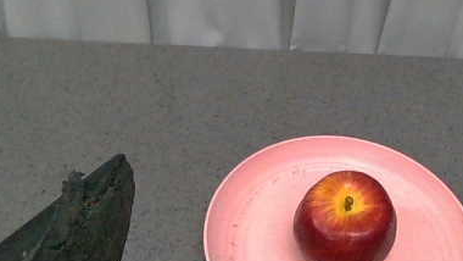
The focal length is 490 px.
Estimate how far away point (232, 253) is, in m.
0.402
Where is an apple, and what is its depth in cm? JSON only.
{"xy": [344, 227], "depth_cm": 35.2}
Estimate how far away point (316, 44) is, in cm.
69.9
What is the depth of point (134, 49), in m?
0.685
